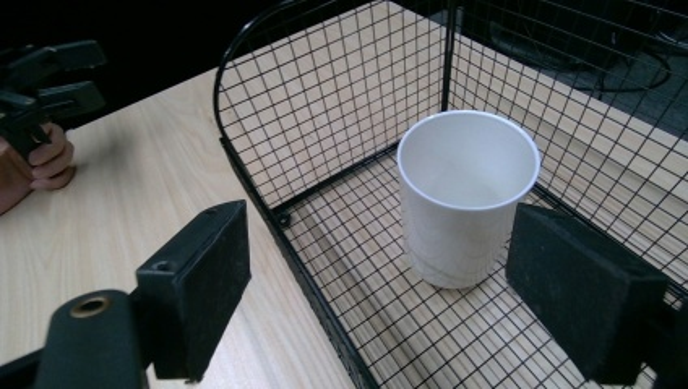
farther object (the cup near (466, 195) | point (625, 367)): The cup near (466, 195).
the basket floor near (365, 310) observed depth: 0.254 metres.
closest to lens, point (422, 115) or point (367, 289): Point (367, 289).
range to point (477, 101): 0.380 metres.
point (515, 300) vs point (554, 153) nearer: Point (515, 300).
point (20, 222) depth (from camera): 0.362 metres.
